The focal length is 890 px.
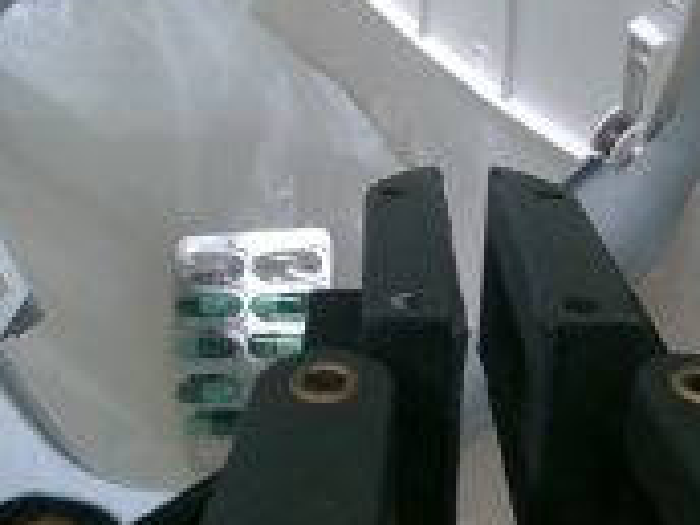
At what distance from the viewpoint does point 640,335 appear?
76 millimetres

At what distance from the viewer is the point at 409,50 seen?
0.243 metres

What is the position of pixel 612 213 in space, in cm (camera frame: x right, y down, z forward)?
(4.9, -0.9, 16.4)

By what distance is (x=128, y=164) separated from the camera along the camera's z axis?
27.7cm

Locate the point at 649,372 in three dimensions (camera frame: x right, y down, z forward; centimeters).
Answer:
(2.4, 0.9, 7.2)

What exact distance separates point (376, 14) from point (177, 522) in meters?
0.205

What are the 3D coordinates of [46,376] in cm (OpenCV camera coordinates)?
(-6.9, 2.6, 20.6)

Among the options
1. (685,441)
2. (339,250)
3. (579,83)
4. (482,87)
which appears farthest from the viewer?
(339,250)

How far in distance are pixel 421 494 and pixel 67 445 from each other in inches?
4.31

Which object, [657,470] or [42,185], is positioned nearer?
[657,470]

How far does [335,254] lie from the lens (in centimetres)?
29.0

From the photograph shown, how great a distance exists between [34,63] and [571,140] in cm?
15.4

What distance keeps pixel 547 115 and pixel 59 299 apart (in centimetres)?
15.4

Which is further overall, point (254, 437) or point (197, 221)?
point (197, 221)

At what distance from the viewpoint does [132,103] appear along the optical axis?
0.880 feet

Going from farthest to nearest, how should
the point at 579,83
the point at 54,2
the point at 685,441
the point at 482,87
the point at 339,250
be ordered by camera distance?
the point at 339,250 → the point at 54,2 → the point at 482,87 → the point at 579,83 → the point at 685,441

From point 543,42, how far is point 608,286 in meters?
0.115

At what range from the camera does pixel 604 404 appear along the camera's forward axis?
0.077 m

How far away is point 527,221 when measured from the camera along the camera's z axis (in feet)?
0.306

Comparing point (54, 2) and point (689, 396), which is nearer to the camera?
point (689, 396)

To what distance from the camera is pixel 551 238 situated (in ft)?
0.296

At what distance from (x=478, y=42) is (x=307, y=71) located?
0.280ft

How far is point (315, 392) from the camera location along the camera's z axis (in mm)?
71
